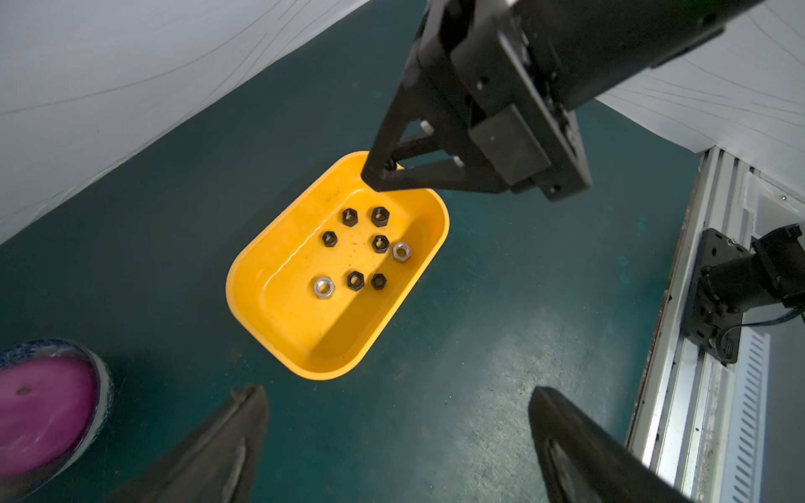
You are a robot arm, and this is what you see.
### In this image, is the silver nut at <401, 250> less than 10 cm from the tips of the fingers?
No

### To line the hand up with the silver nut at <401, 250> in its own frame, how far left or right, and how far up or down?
In the tool frame, pointing the fingers straight at the silver nut at <401, 250> calls for a shift of 0.4 cm right and 9.3 cm down.

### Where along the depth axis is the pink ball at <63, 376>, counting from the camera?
The pink ball at <63, 376> sits about 24.0 cm away.

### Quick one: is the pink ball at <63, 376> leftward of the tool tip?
Yes

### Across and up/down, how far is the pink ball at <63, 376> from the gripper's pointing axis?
In the end effector's frame, pointing the fingers straight at the pink ball at <63, 376> calls for a shift of 28.6 cm left and 11.5 cm down.

